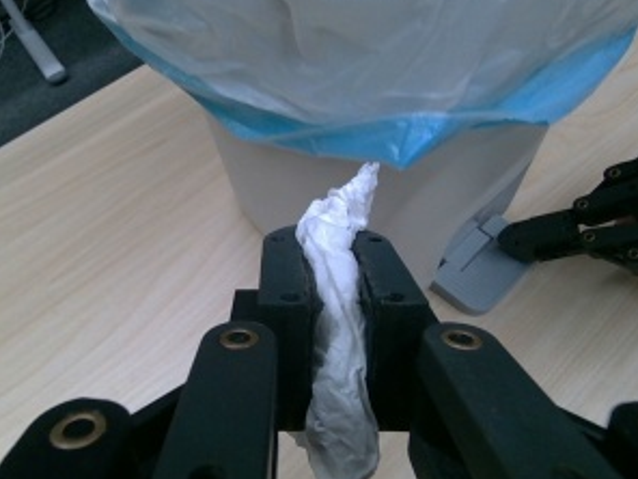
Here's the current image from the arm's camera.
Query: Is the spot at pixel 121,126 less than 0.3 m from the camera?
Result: No.
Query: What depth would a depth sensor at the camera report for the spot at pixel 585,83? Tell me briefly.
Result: 0.179 m.
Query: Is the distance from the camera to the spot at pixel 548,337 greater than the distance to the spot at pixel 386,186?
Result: Yes.
